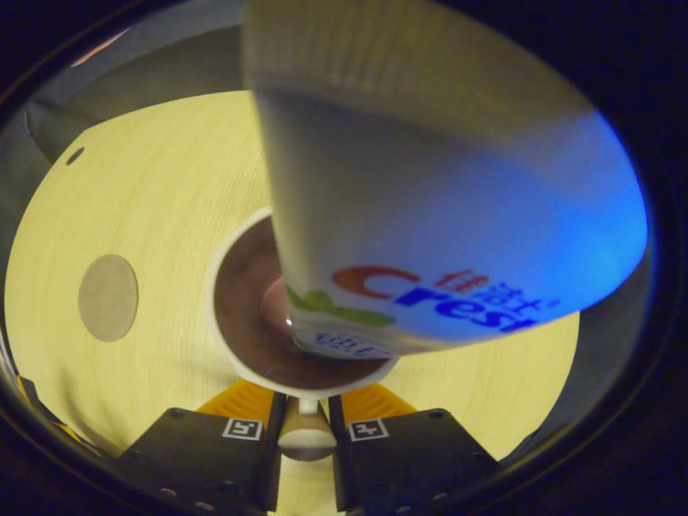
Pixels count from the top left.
- How far away from the viewer does the toothbrush at (306,434) sit?
- 0.061 m
- Give an estimate of the distance between the surface at (250,208) and the surface at (140,261).
- 0.122 m
- distance camera the surface at (250,208)
- 0.186 m
- Please tell me the depth of the surface at (389,385) as seen from the camera.
- 0.168 m
- Depth reading at the surface at (238,165)?
- 0.198 m
